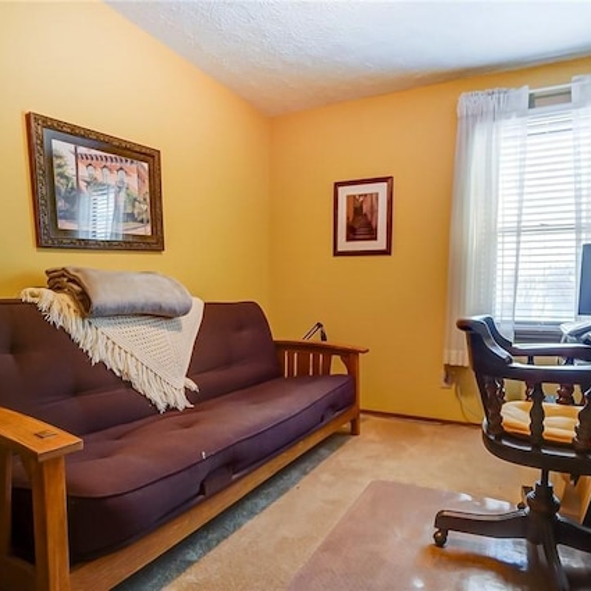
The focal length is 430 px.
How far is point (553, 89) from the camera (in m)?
2.628
